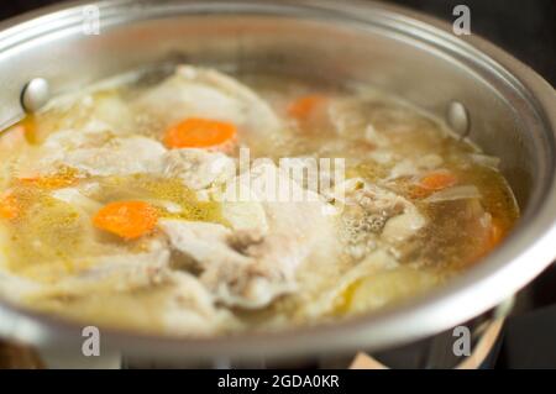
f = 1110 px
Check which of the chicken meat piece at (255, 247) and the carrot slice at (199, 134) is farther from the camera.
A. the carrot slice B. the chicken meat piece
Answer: A.
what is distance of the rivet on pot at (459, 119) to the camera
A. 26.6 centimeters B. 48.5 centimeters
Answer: B.
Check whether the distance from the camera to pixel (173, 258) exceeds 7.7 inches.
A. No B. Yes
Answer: B.
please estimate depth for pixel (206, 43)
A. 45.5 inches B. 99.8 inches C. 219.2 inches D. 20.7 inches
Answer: D.
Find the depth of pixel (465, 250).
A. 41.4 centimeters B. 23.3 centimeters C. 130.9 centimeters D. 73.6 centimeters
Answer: A.
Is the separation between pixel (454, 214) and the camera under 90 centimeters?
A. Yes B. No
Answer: A.
